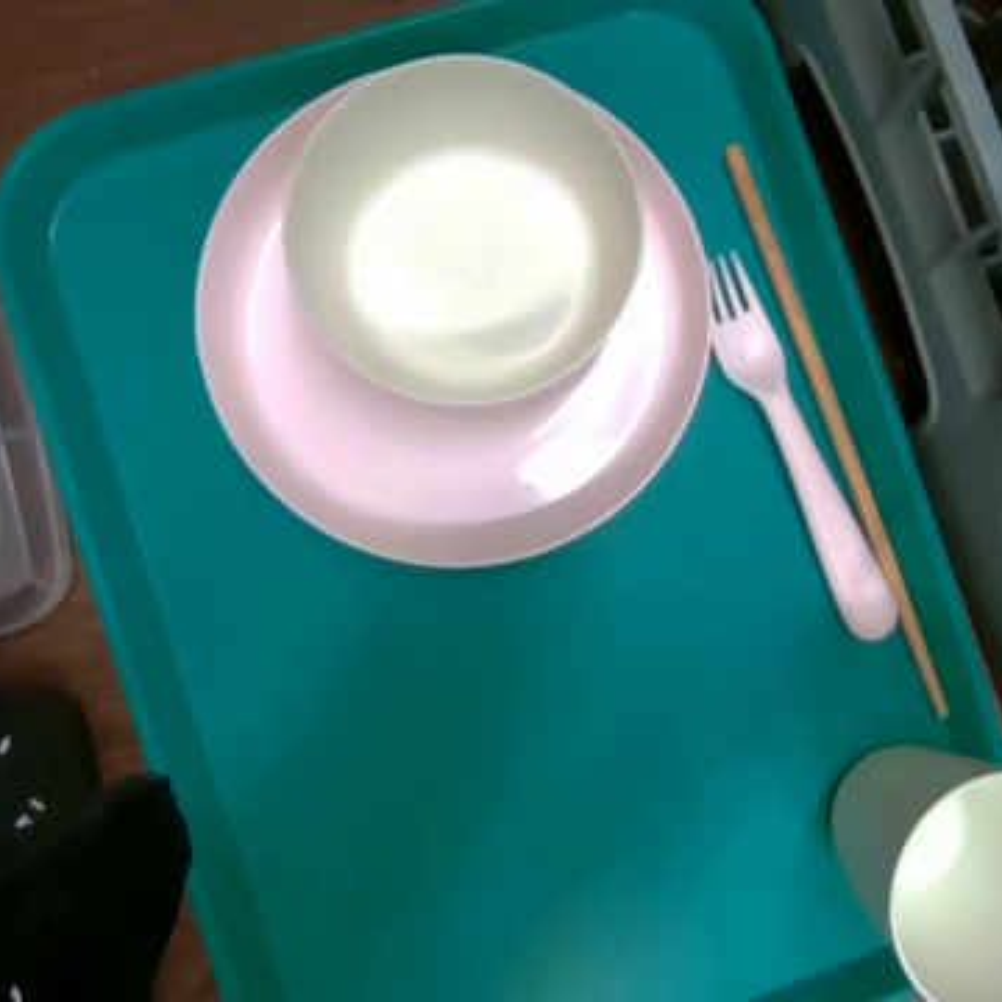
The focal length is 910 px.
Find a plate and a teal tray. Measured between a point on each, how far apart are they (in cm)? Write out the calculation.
Plate: pixel (421, 477), depth ≈ 33.9 cm
Teal tray: pixel (421, 752), depth ≈ 34.0 cm
Difference across the image ≈ 10.4 cm
Depth difference = 34.0 - 33.9 = 0.1 cm
Distance = √(difference across the image² + depth difference²) = √(10.4² + 0.1²) = 10.4 cm
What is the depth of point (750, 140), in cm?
35.8
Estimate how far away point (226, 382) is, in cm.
32.3
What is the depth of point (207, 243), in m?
0.322
